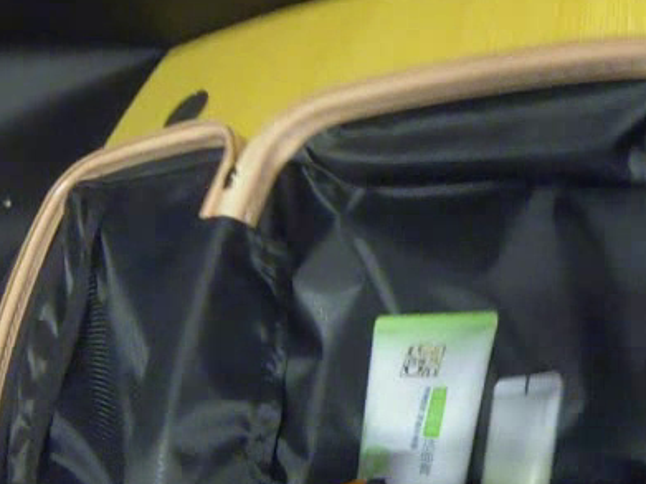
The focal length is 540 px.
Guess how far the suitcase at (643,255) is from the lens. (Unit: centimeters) Approximately 18.0 cm.
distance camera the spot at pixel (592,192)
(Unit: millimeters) The camera is 203 mm from the spot at pixel (592,192).
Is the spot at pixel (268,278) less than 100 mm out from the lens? no
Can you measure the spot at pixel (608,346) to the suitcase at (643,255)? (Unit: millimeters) Roughly 45 mm in a straight line.
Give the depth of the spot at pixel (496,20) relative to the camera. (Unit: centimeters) I'd estimate 31.2 cm.
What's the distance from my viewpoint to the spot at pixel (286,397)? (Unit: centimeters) Looks like 23.6 cm.
